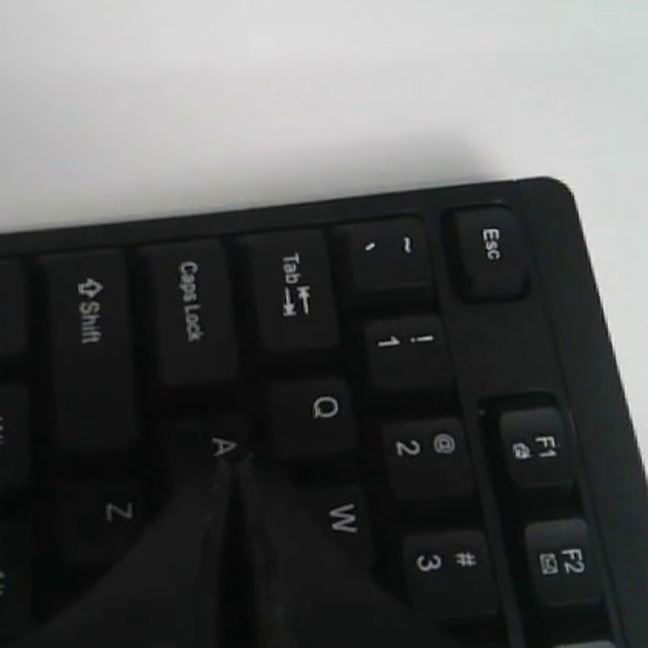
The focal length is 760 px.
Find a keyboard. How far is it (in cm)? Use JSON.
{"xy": [404, 347], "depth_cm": 13.7}
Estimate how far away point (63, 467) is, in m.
0.132
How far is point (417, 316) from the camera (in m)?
0.139
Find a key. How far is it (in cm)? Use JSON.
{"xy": [93, 370], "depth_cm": 13.6}
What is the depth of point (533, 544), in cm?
12.6
